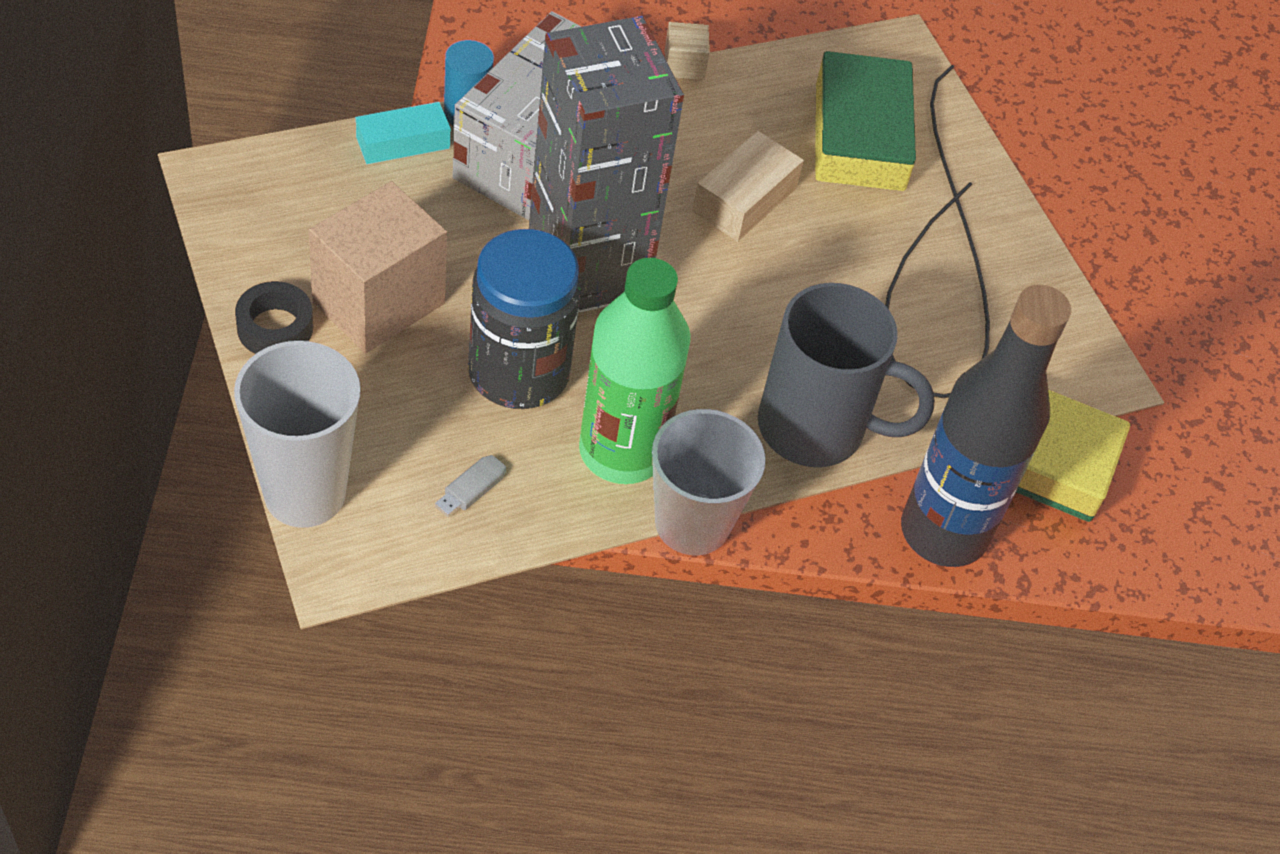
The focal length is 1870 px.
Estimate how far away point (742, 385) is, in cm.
127.1
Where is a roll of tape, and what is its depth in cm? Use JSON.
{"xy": [268, 301], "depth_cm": 125.8}
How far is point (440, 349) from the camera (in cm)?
126.2
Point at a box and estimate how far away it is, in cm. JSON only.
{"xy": [604, 149], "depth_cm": 116.3}
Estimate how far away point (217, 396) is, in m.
2.103
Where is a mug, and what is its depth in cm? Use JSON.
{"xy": [825, 398], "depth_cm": 117.7}
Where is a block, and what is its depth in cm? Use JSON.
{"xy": [402, 133], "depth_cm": 134.5}
